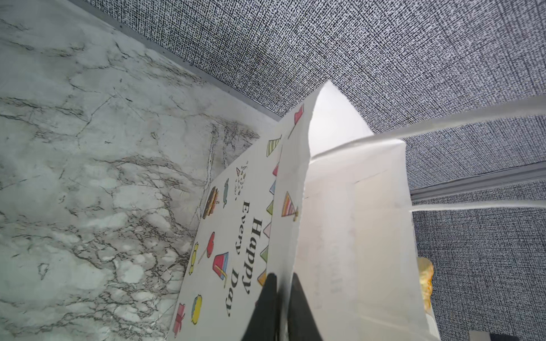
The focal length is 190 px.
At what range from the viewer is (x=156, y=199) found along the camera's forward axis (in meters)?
0.289

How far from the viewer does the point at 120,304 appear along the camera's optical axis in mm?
240

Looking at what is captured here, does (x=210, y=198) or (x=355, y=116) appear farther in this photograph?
(x=210, y=198)

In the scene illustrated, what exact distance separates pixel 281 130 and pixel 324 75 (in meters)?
0.315

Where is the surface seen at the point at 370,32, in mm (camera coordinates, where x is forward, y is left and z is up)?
(322, -151, 226)

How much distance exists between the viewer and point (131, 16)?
1.099ft

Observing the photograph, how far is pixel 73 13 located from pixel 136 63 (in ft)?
0.309

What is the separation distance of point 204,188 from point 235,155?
0.087 meters

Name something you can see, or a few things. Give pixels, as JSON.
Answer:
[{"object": "handles", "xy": [473, 118]}]

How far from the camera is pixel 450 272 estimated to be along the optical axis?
25.38 inches

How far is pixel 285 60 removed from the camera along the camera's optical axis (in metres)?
0.381

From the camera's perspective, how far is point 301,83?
0.423 m

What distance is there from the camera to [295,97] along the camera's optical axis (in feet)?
1.499

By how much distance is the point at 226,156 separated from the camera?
36.9 centimetres

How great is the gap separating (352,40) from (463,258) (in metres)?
0.736

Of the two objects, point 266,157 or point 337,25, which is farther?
point 337,25

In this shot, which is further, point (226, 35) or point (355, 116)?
point (226, 35)

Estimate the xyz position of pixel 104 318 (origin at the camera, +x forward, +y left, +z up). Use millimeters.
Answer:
(229, 214, -161)
